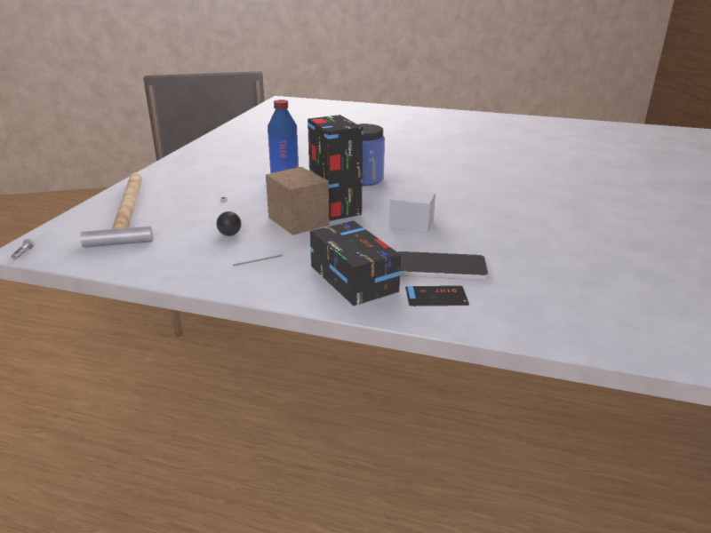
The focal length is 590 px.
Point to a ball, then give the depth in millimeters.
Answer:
(228, 223), 1004 millimeters

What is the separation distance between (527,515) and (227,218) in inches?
42.93

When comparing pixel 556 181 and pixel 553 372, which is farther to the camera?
pixel 556 181

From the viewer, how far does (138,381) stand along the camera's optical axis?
195.5cm

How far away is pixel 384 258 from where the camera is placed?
827 millimetres

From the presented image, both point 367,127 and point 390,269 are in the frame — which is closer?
point 390,269

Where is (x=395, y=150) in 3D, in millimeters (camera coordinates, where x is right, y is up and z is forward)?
(97, 284, 1454)

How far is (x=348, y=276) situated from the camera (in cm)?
82.5

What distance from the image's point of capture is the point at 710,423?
5.904ft

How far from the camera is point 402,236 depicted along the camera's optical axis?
3.388ft

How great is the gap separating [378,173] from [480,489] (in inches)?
35.55

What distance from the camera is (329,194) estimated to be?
1062 millimetres

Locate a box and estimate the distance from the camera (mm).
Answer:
(298, 200), 1011 mm

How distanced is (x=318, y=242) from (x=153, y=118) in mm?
1529

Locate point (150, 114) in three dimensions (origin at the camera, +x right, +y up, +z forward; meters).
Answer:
(-0.746, 0.555, 2.163)

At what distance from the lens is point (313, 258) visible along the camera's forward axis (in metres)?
0.92

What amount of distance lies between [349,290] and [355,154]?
1.042 ft

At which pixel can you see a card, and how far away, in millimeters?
[436, 296], 859 millimeters

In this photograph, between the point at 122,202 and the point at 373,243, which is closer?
the point at 373,243

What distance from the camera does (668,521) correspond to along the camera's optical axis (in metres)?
1.50
